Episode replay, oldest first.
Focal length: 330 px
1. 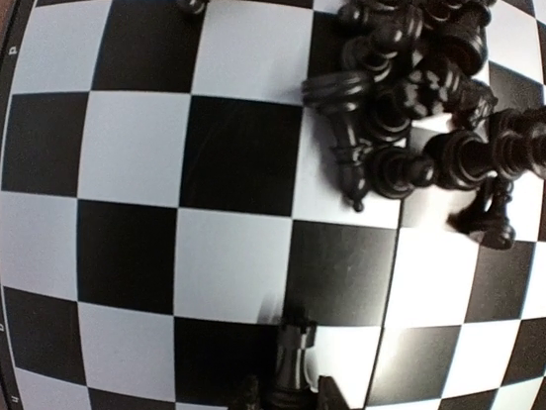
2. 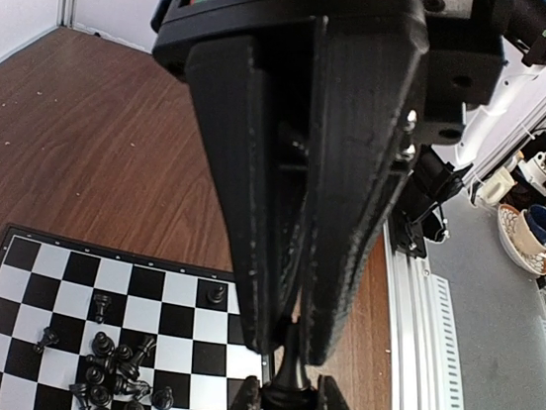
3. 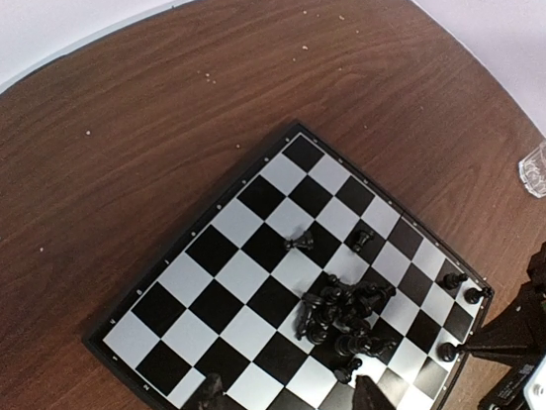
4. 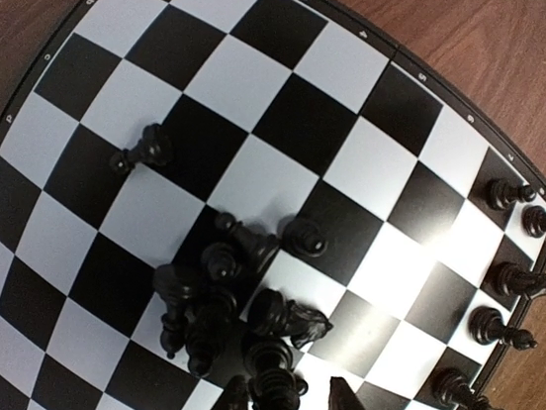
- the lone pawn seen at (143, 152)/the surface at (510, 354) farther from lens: The surface at (510, 354).
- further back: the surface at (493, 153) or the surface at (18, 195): The surface at (493, 153).
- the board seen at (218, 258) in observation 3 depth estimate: 25.9 cm.
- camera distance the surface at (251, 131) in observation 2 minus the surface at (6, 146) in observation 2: -25.2 cm.
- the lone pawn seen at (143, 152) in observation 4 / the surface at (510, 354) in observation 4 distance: 22.9 cm.
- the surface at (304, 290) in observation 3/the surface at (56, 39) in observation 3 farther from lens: The surface at (56, 39) in observation 3.
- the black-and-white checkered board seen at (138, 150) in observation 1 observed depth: 8.8 cm.
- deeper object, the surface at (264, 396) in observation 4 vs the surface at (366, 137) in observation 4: The surface at (366, 137) in observation 4.
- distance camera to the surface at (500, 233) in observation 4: 13.9 cm.
